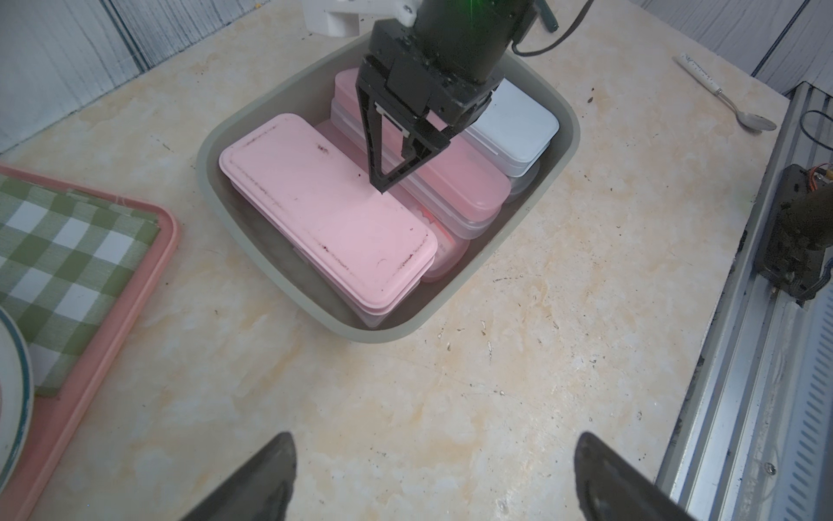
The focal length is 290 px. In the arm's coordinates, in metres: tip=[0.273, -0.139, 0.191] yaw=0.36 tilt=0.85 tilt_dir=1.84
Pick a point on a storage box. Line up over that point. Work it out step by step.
Storage box: pixel (373, 333)
Where the gripper would land: (404, 410)
Offset right in the picture ≈ -0.028 m
Offset up in the picture ≈ 0.054 m
Picture right, in the arm's axes = (cos(yaw), sin(yaw)) = (cos(0.36), sin(0.36)) = (0.936, 0.352)
Picture up, in the arm's axes = (-sin(yaw), cos(yaw)) = (-0.352, 0.936)
Move = offset right * picture right + offset up * picture up = -0.028 * (0.936, 0.352) + 0.054 * (-0.352, 0.936) = (-0.045, 0.041) m
Target = tip + move = (0.273, -0.139) + (-0.045, 0.041) = (0.228, -0.098) m
Length of the move = sqrt((-0.045)^2 + 0.041^2) = 0.061 m
Already lined up (within 0.02 m)? 0.061 >= 0.02, so no
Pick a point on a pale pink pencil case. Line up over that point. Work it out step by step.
Pale pink pencil case: pixel (325, 212)
Where the gripper would land: (404, 410)
Offset right in the picture ≈ -0.076 m
Offset up in the picture ≈ 0.151 m
Picture right, in the arm's axes = (cos(yaw), sin(yaw)) = (cos(0.36), sin(0.36)) = (0.936, 0.352)
Picture up, in the arm's axes = (-sin(yaw), cos(yaw)) = (-0.352, 0.936)
Move = offset right * picture right + offset up * picture up = -0.076 * (0.936, 0.352) + 0.151 * (-0.352, 0.936) = (-0.124, 0.115) m
Target = tip + move = (0.273, -0.139) + (-0.124, 0.115) = (0.149, -0.024) m
Length of the move = sqrt((-0.124)^2 + 0.115^2) = 0.169 m
Already lined up (within 0.02 m)? 0.169 >= 0.02, so no
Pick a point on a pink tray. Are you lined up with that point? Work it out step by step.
Pink tray: pixel (168, 230)
Where the gripper would land: (404, 410)
Offset right in the picture ≈ -0.235 m
Offset up in the picture ≈ 0.154 m
Picture right, in the arm's axes = (cos(yaw), sin(yaw)) = (cos(0.36), sin(0.36)) = (0.936, 0.352)
Picture up, in the arm's axes = (-sin(yaw), cos(yaw)) = (-0.352, 0.936)
Move = offset right * picture right + offset up * picture up = -0.235 * (0.936, 0.352) + 0.154 * (-0.352, 0.936) = (-0.274, 0.061) m
Target = tip + move = (0.273, -0.139) + (-0.274, 0.061) = (-0.001, -0.078) m
Length of the move = sqrt((-0.274)^2 + 0.061^2) = 0.281 m
Lined up (within 0.02 m)? 0.281 >= 0.02, so no
